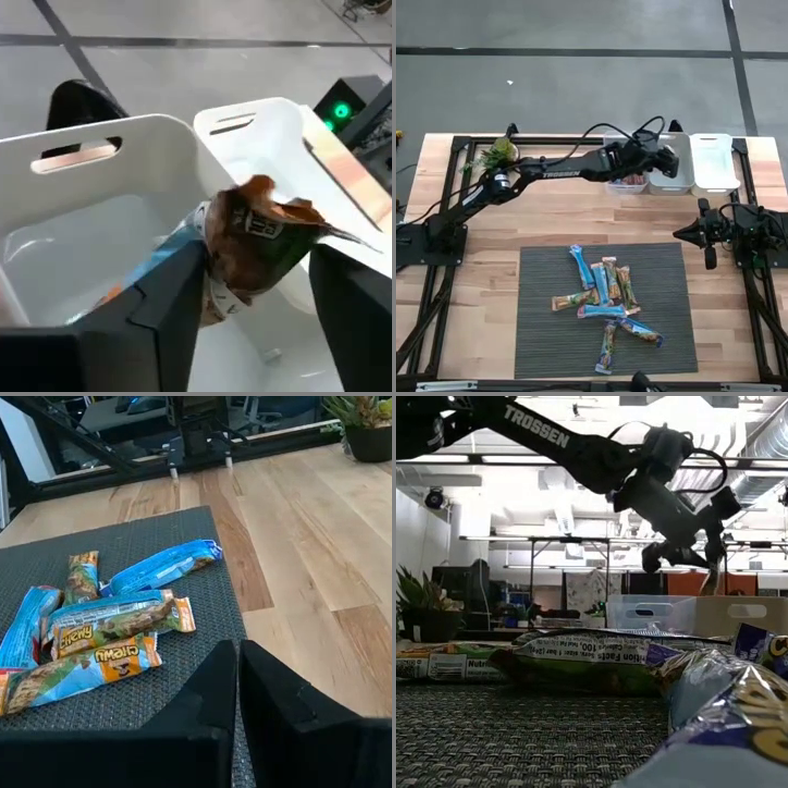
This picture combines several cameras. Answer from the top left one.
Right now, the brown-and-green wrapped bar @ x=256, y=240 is 0.02 m from the gripper tips.
